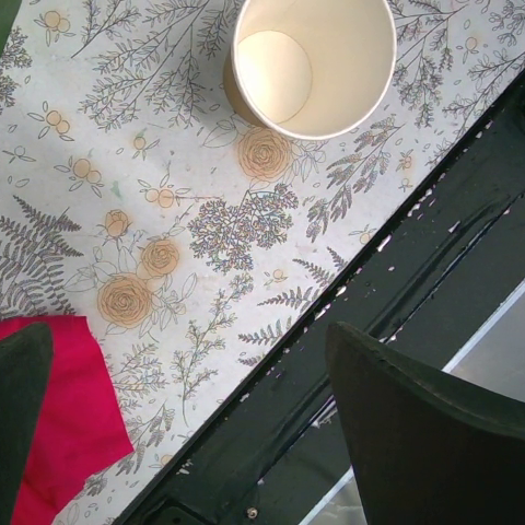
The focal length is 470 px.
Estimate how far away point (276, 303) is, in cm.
36.3
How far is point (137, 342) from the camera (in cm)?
35.3
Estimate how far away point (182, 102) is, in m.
0.321
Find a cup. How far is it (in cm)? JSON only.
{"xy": [310, 62], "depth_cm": 32.0}
